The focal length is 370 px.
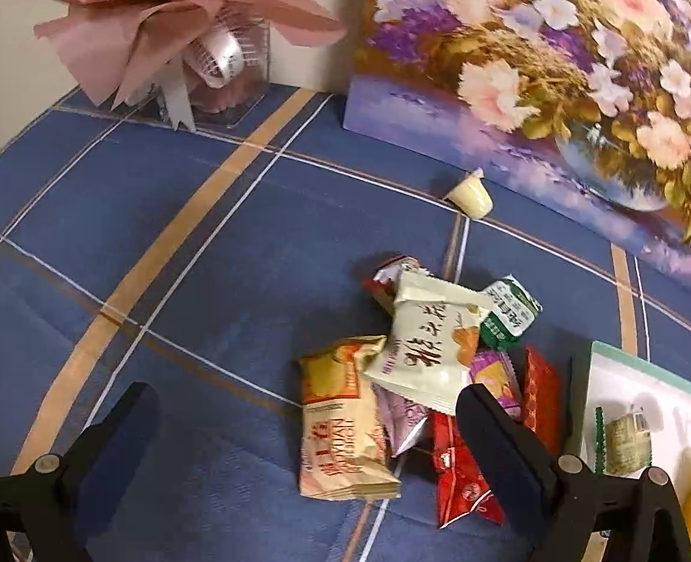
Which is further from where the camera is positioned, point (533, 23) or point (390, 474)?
point (533, 23)

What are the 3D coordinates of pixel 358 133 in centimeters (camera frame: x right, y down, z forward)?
(1.7, -16.7, 39.6)

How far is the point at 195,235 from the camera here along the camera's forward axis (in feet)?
0.95

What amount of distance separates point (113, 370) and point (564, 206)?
46.2 cm

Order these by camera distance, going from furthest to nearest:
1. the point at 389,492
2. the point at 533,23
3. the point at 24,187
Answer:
1. the point at 24,187
2. the point at 533,23
3. the point at 389,492

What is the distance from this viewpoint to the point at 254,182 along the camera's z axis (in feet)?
1.09

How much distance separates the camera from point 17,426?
6.79 inches

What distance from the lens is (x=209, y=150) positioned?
35.4 centimetres

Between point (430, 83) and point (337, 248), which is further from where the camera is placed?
point (430, 83)

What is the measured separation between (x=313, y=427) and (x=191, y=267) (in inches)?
6.45

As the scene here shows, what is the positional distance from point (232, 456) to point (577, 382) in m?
0.26

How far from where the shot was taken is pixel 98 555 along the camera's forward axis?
0.467ft

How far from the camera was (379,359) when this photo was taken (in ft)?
0.65

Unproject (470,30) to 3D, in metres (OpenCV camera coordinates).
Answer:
(0.128, -0.239, 0.278)

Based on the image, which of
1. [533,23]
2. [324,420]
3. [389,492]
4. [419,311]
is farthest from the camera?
[533,23]

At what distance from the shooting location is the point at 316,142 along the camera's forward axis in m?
0.38

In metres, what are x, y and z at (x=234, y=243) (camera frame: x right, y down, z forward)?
(-0.090, -0.031, 0.289)

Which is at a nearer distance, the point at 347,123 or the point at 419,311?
the point at 419,311

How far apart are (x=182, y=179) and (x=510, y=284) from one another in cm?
31.0

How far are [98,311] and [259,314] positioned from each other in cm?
13.1

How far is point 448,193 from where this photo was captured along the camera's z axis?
35.5cm

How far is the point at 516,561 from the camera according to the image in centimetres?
17.4

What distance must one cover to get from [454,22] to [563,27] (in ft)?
0.36
